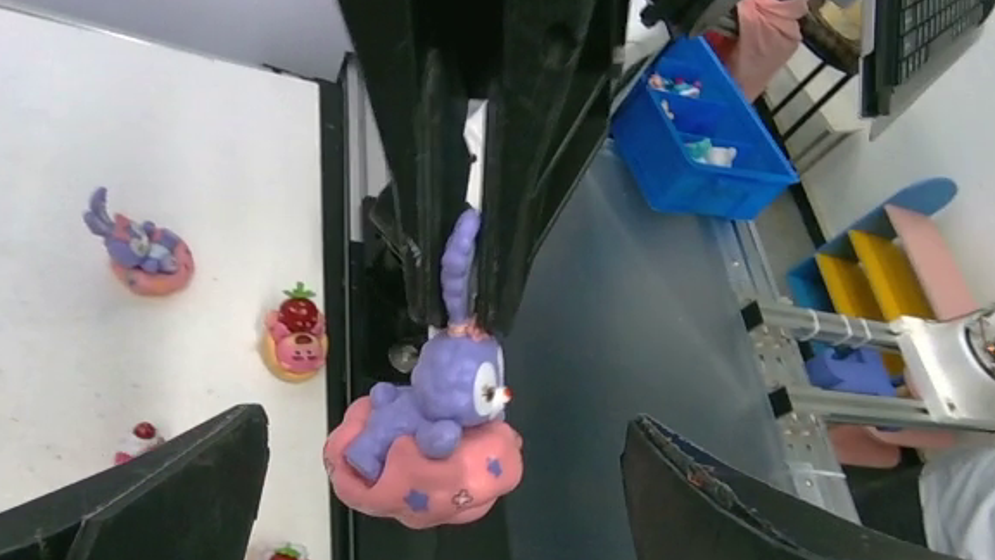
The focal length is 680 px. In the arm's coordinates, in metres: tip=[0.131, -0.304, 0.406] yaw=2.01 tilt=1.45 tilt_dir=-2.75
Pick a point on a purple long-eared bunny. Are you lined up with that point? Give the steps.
Purple long-eared bunny: pixel (455, 393)
Spot straight below the gripper: (368, 505)
Error right in the image: about 0.014 m
Error up in the image: about 0.025 m
Image right, in the arm's axes = (cos(yaw), sin(yaw)) = (cos(2.01), sin(2.01)) = (-0.425, 0.905)
Image up, in the arm's axes = (-sin(yaw), cos(yaw)) = (-0.905, -0.425)
Move = error right * image right + error up * image up = 0.014 * (-0.425, 0.905) + 0.025 * (-0.905, -0.425) = (-0.029, 0.002) m
New position = tip + move = (0.131, -0.304) + (-0.029, 0.002) = (0.102, -0.302) m
Distance to move = sqrt((-0.029)^2 + 0.002^2) = 0.029 m
Lined up (within 0.02 m)? 0.029 >= 0.02, so no
